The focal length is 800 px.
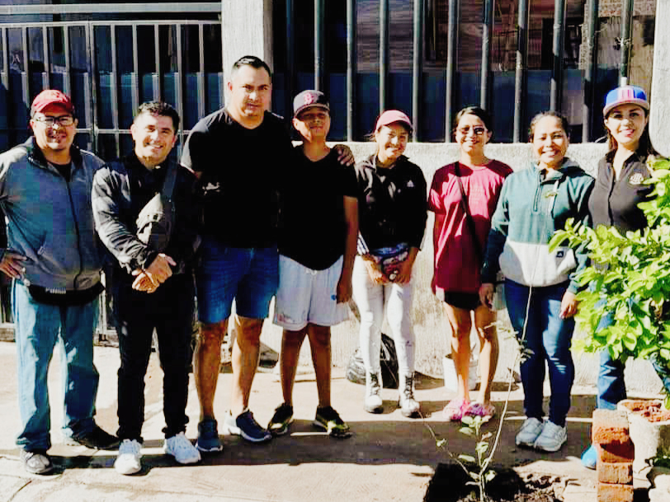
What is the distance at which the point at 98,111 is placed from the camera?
20.8 ft

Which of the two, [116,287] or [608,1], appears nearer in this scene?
[116,287]

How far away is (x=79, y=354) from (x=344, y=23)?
11.0 ft

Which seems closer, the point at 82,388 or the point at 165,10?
the point at 82,388

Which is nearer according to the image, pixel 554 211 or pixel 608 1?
pixel 554 211

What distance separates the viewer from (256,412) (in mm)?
5176

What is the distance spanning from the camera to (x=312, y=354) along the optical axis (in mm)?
4861

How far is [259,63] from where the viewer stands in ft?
14.3

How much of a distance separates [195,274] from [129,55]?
4.22 meters

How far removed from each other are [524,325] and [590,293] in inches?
50.4

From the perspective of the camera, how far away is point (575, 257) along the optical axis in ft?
14.1

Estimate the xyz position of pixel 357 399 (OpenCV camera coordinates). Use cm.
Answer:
(16, 101, 544)

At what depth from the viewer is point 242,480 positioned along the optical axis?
4156 millimetres

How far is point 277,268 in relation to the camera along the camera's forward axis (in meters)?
4.63

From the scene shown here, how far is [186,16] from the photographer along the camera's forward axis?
25.5 feet

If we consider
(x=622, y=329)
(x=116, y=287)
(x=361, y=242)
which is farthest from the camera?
(x=361, y=242)

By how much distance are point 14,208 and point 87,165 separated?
1.46ft

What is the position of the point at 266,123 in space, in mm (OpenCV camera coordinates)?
(-389, -723, 4503)

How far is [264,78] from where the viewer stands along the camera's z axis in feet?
14.2

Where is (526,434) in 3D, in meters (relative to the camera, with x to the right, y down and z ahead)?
(1.11, 1.06, 4.58)

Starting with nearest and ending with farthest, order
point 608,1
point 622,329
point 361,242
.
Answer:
1. point 622,329
2. point 361,242
3. point 608,1

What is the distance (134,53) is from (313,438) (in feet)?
10.6

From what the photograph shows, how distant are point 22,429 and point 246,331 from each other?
130 cm
